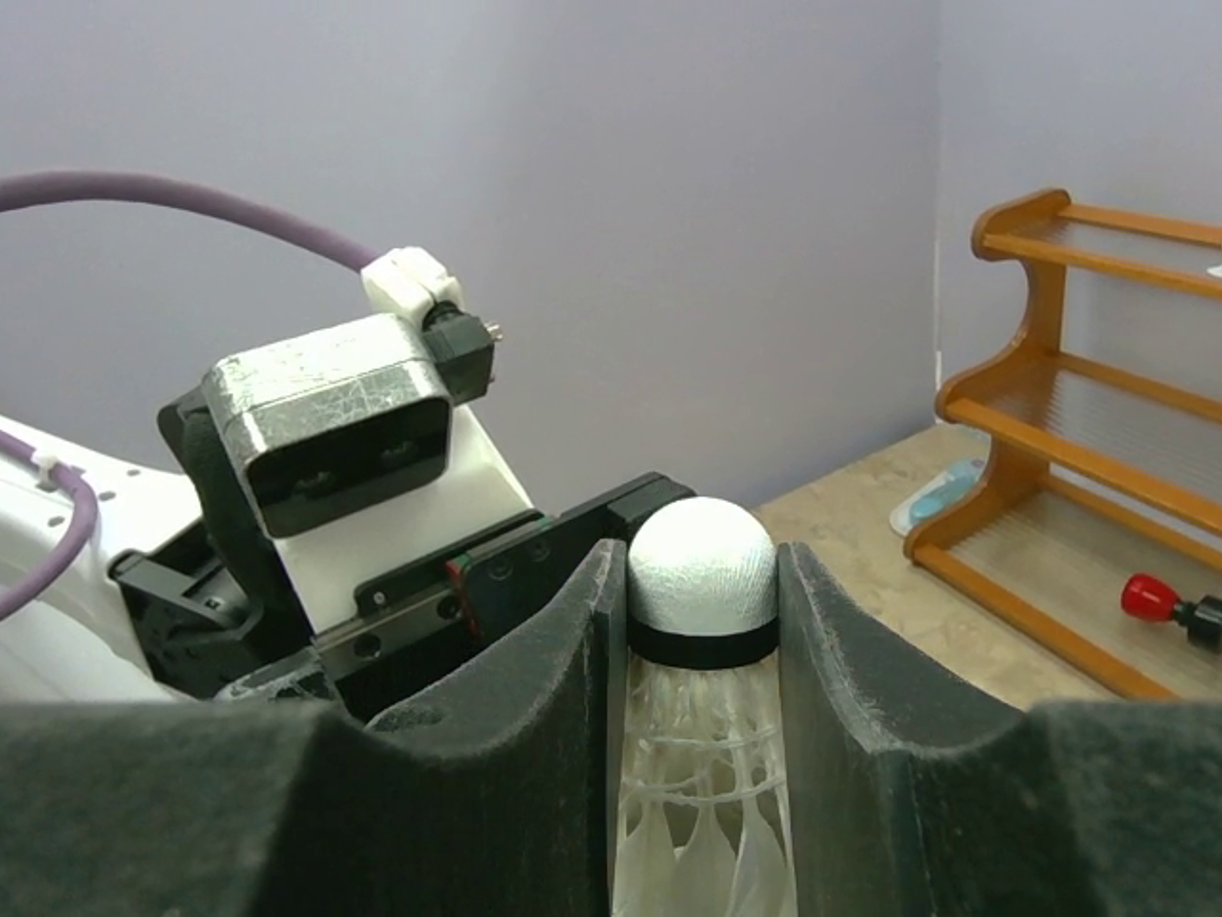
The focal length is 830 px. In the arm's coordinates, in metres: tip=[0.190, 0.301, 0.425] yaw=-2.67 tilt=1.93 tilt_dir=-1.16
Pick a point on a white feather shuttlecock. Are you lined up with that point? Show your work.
White feather shuttlecock: at (701, 574)
Going straight down, the gripper lands at: (705, 556)
Gap right in the picture ≈ 0.001 m
Gap up in the picture ≈ -0.016 m
Picture right, in the arm's axes = (cos(yaw), sin(yaw)) = (cos(-2.67), sin(-2.67)) = (-0.891, -0.454)
Picture up, in the arm's axes = (-sin(yaw), cos(yaw)) = (0.454, -0.891)
Move = gap right × picture right + gap up × picture up = 0.001 × (-0.891, -0.454) + (-0.016) × (0.454, -0.891) = (-0.008, 0.014) m
Target = tip + move = (0.190, 0.301) + (-0.008, 0.014) = (0.182, 0.315) m
Distance to move = √((-0.008)² + 0.014²) = 0.016 m
Lined up (within 0.02 m)? 0.016 < 0.02, so yes
